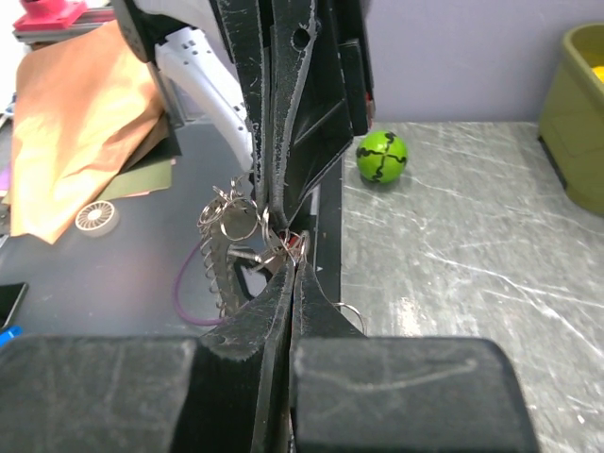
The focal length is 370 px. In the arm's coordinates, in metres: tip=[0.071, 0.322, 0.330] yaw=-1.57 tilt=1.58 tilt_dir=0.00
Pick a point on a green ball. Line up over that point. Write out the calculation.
Green ball: at (380, 151)
Spot straight below the gripper: (324, 436)
Offset right in the image: about 0.093 m
Offset up in the image: about 0.366 m
Image right, in the arm's axes = (cos(yaw), sin(yaw)) = (cos(-1.57), sin(-1.57)) = (0.001, -1.000)
Image up, in the arm's axes = (-sin(yaw), cos(yaw)) = (1.000, 0.001)
Move = offset right * image right + offset up * image up = 0.093 * (0.001, -1.000) + 0.366 * (1.000, 0.001) = (0.366, -0.093) m
Target = tip + move = (0.071, 0.322) + (0.366, -0.093) = (0.437, 0.229) m
Length of the move = sqrt(0.366^2 + (-0.093)^2) = 0.378 m
Lined up before moving (within 0.02 m)? 0.378 >= 0.02, so no
